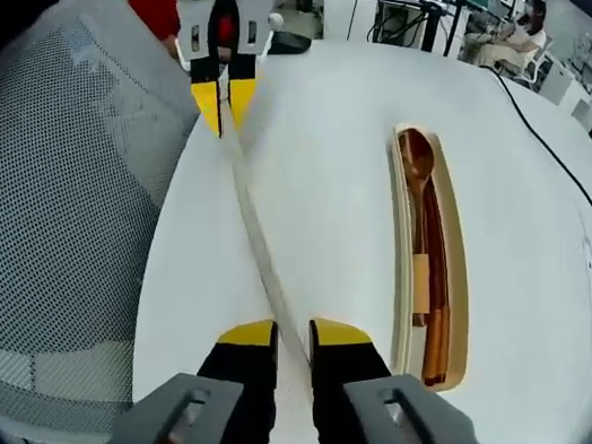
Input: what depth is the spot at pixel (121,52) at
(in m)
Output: It's about 0.161 metres away.
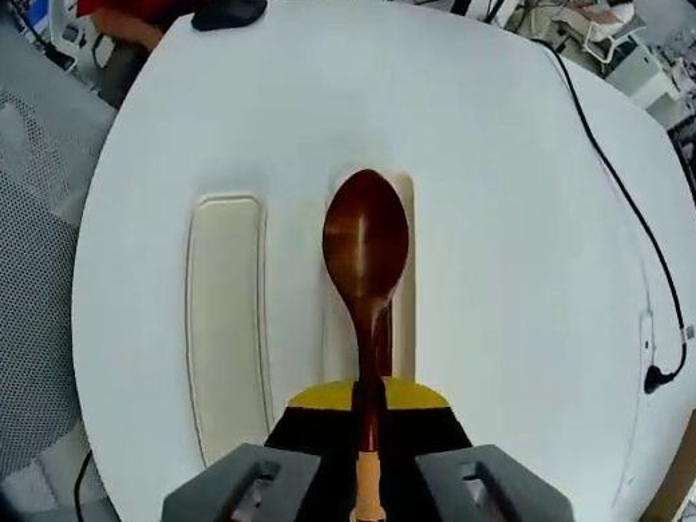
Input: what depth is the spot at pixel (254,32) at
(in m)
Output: It's about 0.228 metres away.
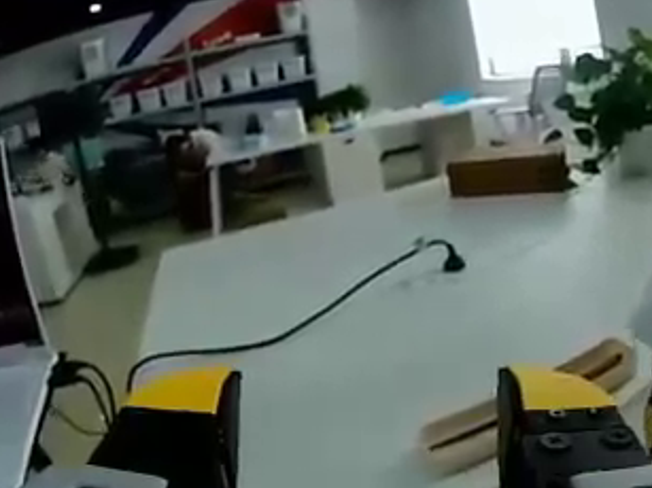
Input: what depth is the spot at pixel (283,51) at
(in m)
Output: It's about 5.538 metres away.
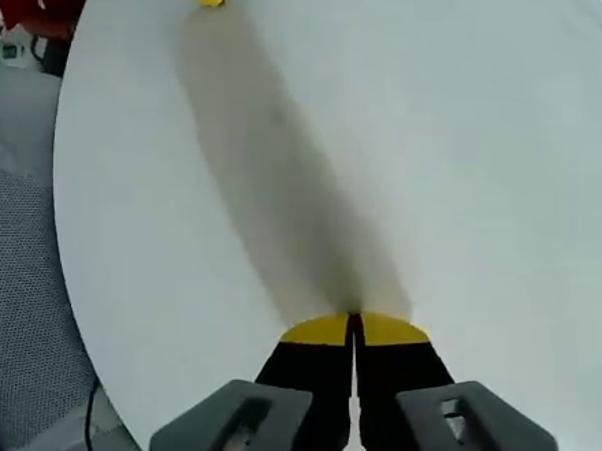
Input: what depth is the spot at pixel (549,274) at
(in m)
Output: It's about 0.133 metres away.
